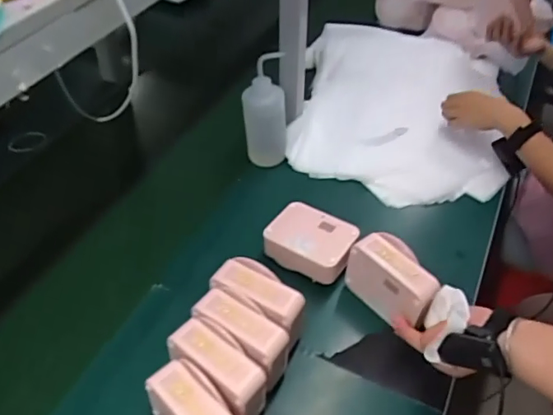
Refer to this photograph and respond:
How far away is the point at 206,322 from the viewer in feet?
2.11

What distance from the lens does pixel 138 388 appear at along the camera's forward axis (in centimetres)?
67.4

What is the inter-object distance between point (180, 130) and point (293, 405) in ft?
2.66

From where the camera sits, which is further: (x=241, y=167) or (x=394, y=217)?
(x=241, y=167)

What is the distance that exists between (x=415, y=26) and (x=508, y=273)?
625mm

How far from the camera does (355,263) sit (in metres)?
0.74

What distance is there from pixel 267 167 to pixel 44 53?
1.809 feet

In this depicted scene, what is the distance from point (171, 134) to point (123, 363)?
0.72m

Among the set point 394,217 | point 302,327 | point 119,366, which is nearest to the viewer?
point 119,366

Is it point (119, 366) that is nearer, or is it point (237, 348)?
point (237, 348)

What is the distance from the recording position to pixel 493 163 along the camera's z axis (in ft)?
3.08

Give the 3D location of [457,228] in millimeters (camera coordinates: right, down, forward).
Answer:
(302, 35, 872)

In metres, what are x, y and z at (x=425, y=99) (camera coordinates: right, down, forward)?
(0.337, -0.246, 1.187)

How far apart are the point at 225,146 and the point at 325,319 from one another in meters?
0.67

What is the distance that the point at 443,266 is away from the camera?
84.7 centimetres

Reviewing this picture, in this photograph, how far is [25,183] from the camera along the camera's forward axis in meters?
1.36

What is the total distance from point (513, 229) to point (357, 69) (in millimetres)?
465

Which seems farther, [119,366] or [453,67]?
[453,67]

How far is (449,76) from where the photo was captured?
1179 millimetres

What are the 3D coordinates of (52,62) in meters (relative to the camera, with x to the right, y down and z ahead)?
(-0.209, -0.136, 0.481)

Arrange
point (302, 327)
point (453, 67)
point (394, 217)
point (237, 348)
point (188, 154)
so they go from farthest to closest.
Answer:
point (188, 154) → point (453, 67) → point (394, 217) → point (302, 327) → point (237, 348)

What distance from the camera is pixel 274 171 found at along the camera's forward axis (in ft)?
3.20

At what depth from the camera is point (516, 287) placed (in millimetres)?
1200
